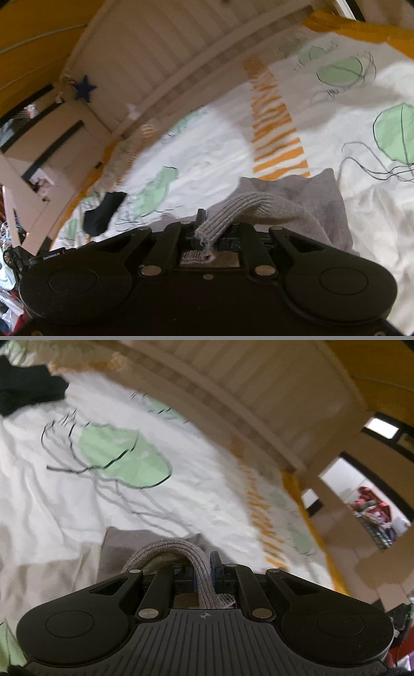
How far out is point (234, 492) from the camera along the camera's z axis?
567 millimetres

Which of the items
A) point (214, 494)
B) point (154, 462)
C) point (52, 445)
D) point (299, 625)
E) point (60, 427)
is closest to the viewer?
point (299, 625)

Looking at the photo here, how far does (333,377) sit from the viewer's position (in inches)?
32.64

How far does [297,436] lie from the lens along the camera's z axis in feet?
3.690

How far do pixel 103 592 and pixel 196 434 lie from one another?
2.244 feet

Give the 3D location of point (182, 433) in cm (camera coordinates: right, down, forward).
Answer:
(-7.3, -26.4, 59.7)

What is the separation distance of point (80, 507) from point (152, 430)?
15.15 inches

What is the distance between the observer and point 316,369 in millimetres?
821

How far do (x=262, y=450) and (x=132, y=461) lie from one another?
1.025 m

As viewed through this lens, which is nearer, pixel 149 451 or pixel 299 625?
pixel 299 625

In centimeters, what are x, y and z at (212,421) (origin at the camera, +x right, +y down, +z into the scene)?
(4.1, -49.8, 96.7)

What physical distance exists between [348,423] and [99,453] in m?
1.515

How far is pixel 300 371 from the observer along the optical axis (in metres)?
0.846

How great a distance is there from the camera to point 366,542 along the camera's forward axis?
0.673m

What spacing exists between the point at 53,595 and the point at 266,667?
0.169 meters

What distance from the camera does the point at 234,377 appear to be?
2.985 feet

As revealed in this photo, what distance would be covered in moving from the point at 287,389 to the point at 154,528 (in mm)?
1191

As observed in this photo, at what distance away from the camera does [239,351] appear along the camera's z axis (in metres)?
0.803

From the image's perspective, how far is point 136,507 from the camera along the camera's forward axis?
27.0 cm

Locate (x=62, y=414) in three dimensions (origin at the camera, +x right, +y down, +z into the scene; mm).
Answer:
(-293, -204, 276)

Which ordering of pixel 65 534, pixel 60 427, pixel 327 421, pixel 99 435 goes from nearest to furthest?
pixel 65 534
pixel 60 427
pixel 99 435
pixel 327 421

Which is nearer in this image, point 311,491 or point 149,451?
point 149,451

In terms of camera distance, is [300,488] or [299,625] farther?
[300,488]
